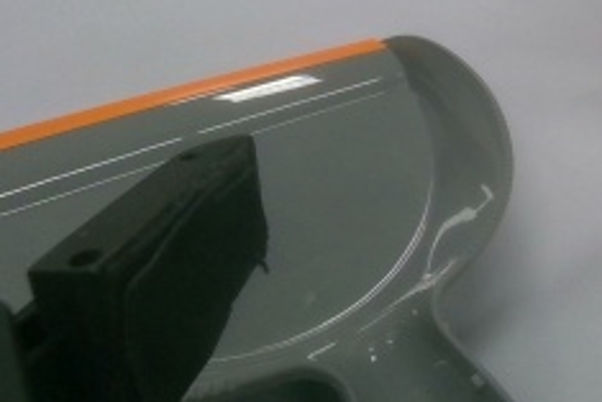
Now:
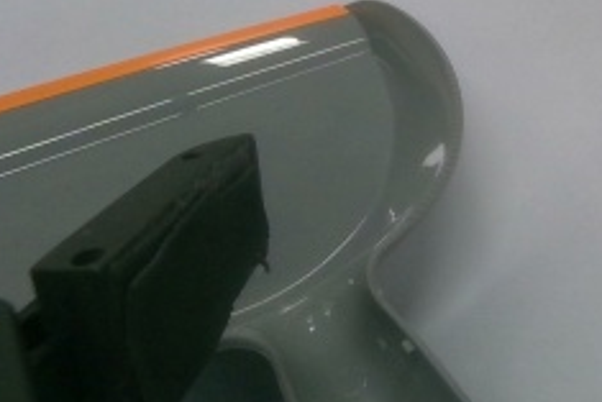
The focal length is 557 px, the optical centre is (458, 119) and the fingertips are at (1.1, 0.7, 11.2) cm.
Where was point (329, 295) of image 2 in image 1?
[392, 324]
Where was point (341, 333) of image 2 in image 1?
[404, 363]
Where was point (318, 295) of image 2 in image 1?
[381, 324]
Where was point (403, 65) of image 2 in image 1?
[438, 102]
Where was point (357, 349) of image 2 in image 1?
[419, 382]
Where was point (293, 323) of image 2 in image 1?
[355, 352]
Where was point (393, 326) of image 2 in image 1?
[459, 358]
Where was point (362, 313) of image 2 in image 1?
[424, 343]
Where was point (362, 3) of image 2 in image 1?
[399, 39]
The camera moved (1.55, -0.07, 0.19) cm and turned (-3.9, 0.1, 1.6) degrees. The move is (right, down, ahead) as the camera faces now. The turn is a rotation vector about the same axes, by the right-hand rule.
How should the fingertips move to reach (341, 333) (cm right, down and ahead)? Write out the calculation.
In image 1: (404, 363)
Lens distortion: small
With the camera's turn undone = (404, 363) rotated by (3.9, -0.1, -1.6) degrees = (411, 320)
Parallax in x = 411 − 341 = 70 px
Pixels from centre = 411 − 458 = -47 px
Depth = (focal length × move right − pixels from centre × move ahead) ÷ parallax = (557 × 1.55 − (-47) × 0.19) ÷ 70 = (863.35 − (-8.93)) ÷ 70 = 872.28 ÷ 70 = 12.5 cm
Right of the camera = (x − centre x) × depth ÷ focal length = (341 − 458) × 12.5 ÷ 557 = -2.6 cm
Down from the camera = (y − centre y) × depth ÷ focal length = (333 − 119) × 12.5 ÷ 557 = 4.8 cm
Offset = (right, down, depth) − fingertips = (-2.6, 4.8, 12.5) − (1.1, 0.7, 11.2) = (-3.7, 4.1, 1.3) cm
Between the fingers? no
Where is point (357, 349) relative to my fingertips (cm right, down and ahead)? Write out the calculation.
In image 1: (419, 382)
Lens distortion: small
With the camera's turn undone = (419, 382) rotated by (3.9, -0.1, -1.6) degrees = (426, 338)
Parallax in x = 426 − 357 = 69 px
Pixels from centre = 426 − 458 = -32 px
Depth = (focal length × move right − pixels from centre × move ahead) ÷ parallax = (557 × 1.55 − (-32) × 0.19) ÷ 69 = (863.35 − (-6.08)) ÷ 69 = 869.43 ÷ 69 = 12.6 cm
Right of the camera = (x − centre x) × depth ÷ focal length = (357 − 458) × 12.6 ÷ 557 = -2.3 cm
Down from the camera = (y − centre y) × depth ÷ focal length = (349 − 119) × 12.6 ÷ 557 = 5.2 cm
Offset = (right, down, depth) − fingertips = (-2.3, 5.2, 12.6) − (1.1, 0.7, 11.2) = (-3.4, 4.5, 1.4) cm
Between the fingers? no
